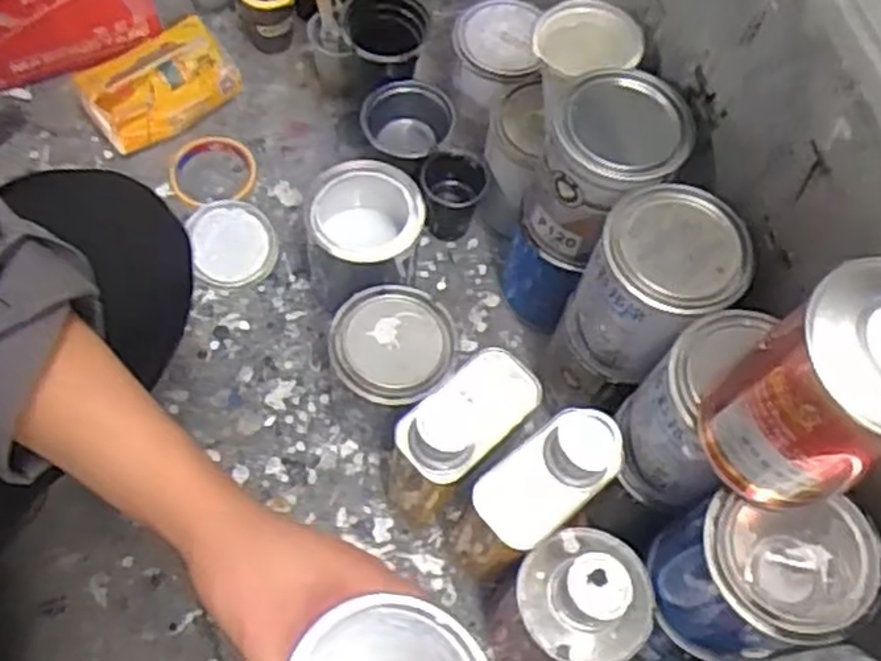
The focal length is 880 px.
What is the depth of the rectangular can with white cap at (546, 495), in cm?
70.9
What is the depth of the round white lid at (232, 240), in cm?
91.7
